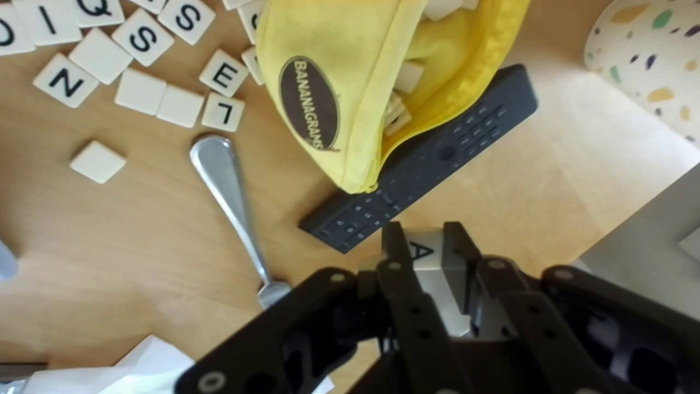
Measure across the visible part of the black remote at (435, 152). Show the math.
Actual span: about 16.9 cm
Edge pixels: (320, 239), (529, 82)
Apparent span = sqrt((529 - 320)^2 + (239 - 82)^2) = 261 px
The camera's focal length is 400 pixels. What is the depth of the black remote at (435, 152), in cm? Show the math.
Distance from the camera = focal length * actual span / apparent span = 400 * 16.9 / 261 = 25.9 cm
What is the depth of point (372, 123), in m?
0.208
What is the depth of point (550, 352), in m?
0.082
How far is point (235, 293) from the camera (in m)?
0.309
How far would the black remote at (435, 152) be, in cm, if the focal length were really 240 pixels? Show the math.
Distance from the camera = focal length * actual span / apparent span = 240 * 16.9 / 261 = 15.5 cm
